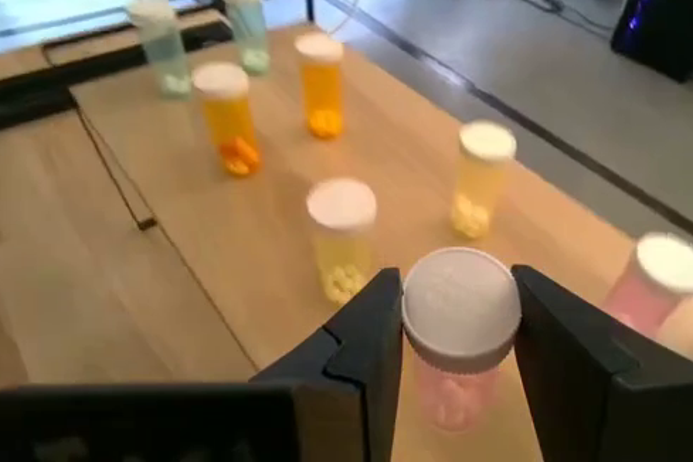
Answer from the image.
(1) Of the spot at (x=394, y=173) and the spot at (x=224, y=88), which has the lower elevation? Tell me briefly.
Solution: Of the spot at (x=394, y=173) and the spot at (x=224, y=88), the spot at (x=394, y=173) is lower.
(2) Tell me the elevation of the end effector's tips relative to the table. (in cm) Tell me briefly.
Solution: The tool tip's height over the table is 10.3 centimetres.
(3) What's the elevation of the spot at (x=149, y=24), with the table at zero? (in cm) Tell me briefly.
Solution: Measured up from the table, the spot at (x=149, y=24) is at 5.5 centimetres.
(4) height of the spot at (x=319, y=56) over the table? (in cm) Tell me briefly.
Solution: Measured up from the table, the spot at (x=319, y=56) is at 6.2 centimetres.
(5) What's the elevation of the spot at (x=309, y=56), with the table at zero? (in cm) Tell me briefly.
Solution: The spot at (x=309, y=56) is 6.1 centimetres above the table.
